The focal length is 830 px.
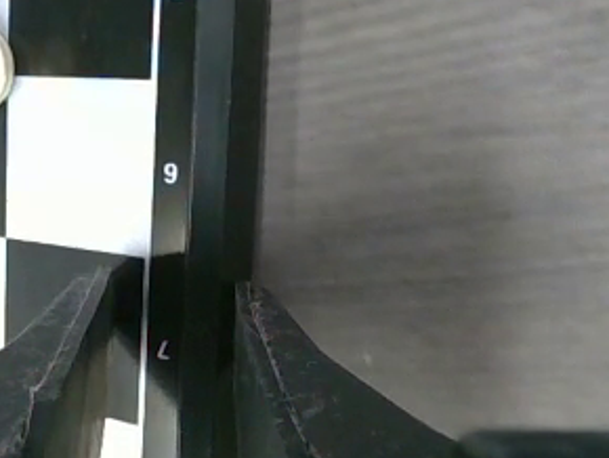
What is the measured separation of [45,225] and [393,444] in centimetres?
9.4

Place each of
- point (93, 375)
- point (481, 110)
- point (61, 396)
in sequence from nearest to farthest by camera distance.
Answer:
point (61, 396) → point (93, 375) → point (481, 110)

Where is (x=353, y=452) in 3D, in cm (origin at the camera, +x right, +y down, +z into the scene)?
(0.4, 2.0, 7.6)

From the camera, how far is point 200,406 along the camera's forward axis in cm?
14.5

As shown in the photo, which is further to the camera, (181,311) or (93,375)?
(181,311)

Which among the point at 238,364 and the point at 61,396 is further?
the point at 238,364

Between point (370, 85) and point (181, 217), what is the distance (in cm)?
4.0

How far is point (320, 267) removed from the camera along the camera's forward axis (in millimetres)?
151

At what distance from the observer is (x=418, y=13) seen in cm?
14.1

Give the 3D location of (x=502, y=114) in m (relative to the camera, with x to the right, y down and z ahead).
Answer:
(0.031, -0.019, 0.138)

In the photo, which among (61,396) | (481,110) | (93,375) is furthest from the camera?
(481,110)

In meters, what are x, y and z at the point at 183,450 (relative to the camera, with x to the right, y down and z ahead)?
(-0.022, 0.040, 0.147)

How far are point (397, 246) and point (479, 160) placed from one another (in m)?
0.020

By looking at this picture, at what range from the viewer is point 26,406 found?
0.086 m

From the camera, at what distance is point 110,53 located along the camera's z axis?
0.143 meters

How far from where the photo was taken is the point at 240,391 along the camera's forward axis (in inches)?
4.66

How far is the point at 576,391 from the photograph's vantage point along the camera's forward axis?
0.139 m

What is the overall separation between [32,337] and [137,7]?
6.2 cm

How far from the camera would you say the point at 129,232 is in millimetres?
146

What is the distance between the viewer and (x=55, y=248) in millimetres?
152

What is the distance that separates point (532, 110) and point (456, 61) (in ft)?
0.047

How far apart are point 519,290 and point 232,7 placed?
66 millimetres
